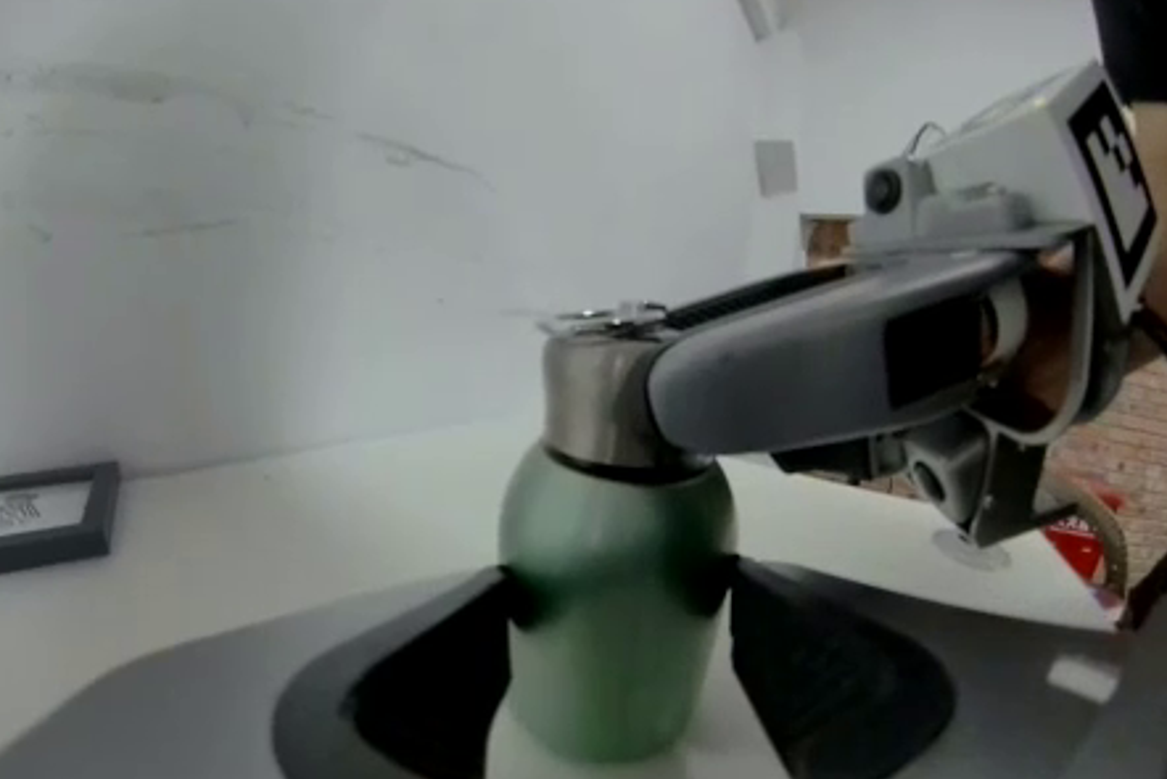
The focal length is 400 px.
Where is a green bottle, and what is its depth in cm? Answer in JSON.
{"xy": [616, 526], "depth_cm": 9.4}
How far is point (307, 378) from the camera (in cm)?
30.5
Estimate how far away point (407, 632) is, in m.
0.07
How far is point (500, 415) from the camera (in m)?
0.51
